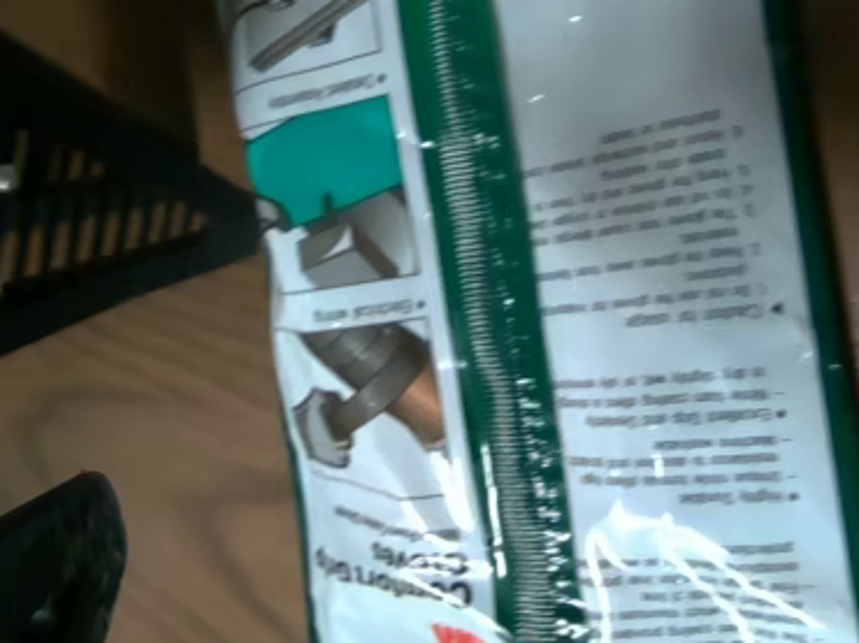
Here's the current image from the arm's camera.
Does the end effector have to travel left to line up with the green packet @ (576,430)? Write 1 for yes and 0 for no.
0

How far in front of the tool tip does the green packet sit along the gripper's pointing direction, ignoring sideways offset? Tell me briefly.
About 5.0 cm, forward only.

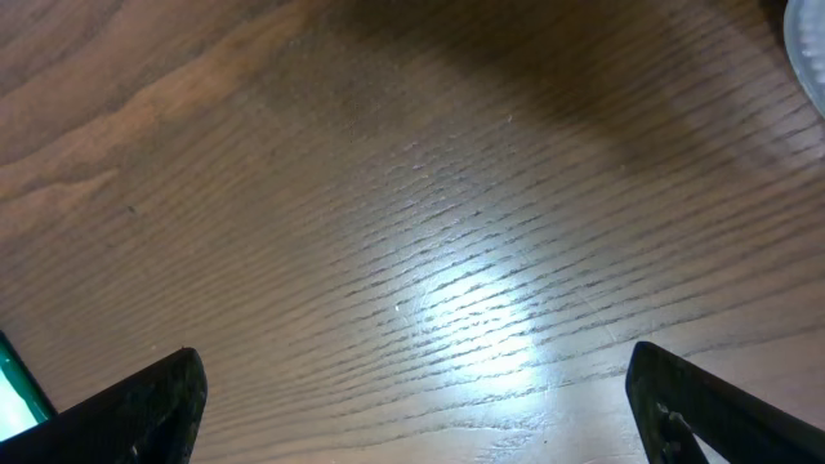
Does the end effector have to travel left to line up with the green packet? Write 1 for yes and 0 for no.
1

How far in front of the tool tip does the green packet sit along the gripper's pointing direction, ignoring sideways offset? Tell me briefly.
About 10.0 cm, forward only.

